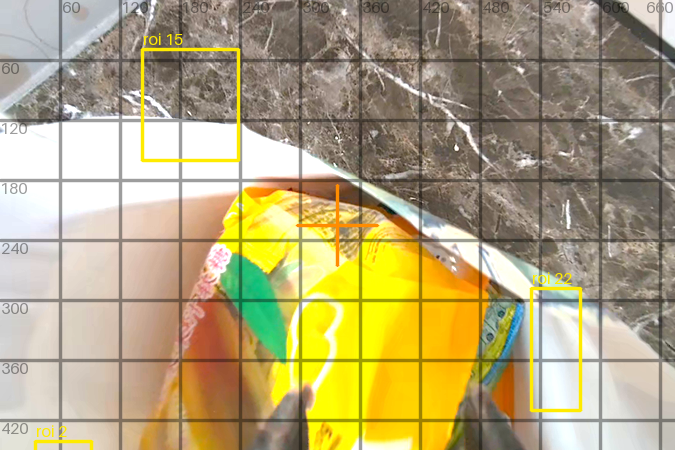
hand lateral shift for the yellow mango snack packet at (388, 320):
3 mm to the right
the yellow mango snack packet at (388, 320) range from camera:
135 mm
